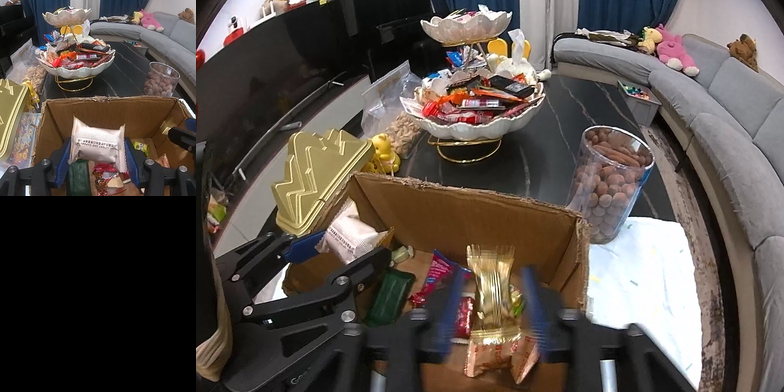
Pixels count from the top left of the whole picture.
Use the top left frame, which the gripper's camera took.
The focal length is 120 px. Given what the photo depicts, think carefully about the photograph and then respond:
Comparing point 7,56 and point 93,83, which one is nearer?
point 93,83

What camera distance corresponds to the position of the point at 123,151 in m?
0.098

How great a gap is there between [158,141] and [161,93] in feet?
0.436

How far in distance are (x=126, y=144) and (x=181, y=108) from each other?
147 millimetres

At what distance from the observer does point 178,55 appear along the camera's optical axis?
0.887 metres

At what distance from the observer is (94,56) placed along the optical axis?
370 millimetres

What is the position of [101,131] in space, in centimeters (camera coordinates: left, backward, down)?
(-0.3, -10.5, 3.0)

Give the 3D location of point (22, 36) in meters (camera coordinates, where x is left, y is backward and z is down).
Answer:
(1.110, -1.326, -0.955)

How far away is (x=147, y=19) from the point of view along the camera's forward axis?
68.56 inches

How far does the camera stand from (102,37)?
1629 mm

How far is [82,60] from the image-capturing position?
0.361 meters

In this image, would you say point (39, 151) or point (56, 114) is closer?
point (39, 151)

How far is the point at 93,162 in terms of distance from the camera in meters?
0.224

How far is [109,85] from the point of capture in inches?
17.76

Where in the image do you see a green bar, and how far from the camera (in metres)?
(78, 178), 0.189 metres

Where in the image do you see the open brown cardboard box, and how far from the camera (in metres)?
(108, 111), 0.187 metres

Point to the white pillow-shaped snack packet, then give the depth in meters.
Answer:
[97,142], 0.096 meters

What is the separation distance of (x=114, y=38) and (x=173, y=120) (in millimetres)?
1728

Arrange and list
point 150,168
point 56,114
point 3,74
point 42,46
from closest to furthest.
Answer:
point 150,168
point 56,114
point 42,46
point 3,74

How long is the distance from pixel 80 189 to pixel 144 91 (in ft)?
1.021
